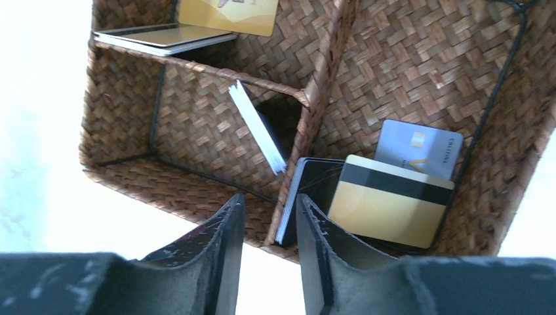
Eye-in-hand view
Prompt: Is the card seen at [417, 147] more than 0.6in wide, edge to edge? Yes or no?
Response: Yes

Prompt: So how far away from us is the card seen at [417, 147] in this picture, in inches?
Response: Estimated at 8.3in.

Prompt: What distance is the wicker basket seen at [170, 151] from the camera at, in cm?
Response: It's roughly 26.9cm from the lens.

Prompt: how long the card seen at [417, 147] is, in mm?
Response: Somewhere around 56mm.

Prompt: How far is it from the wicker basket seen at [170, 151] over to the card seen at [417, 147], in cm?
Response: ~21.5cm

